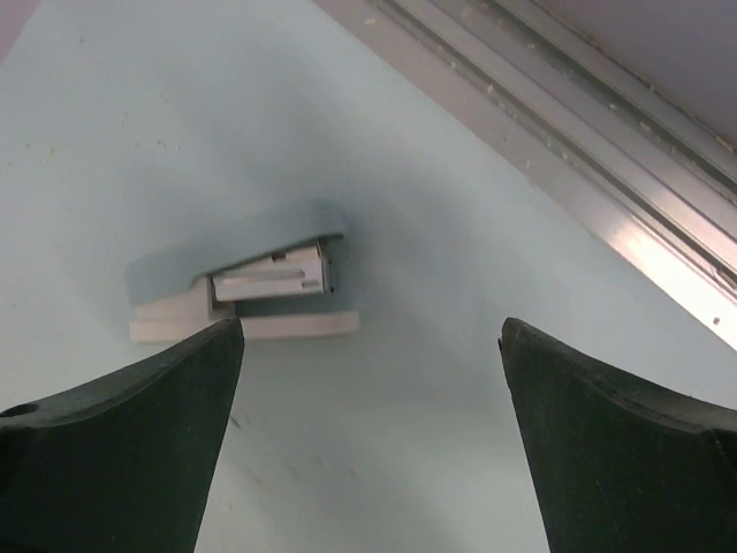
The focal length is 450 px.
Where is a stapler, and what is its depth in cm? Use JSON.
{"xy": [267, 267], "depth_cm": 19.6}
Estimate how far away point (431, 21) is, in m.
0.20
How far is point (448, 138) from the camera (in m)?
0.20
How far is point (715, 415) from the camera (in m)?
0.07
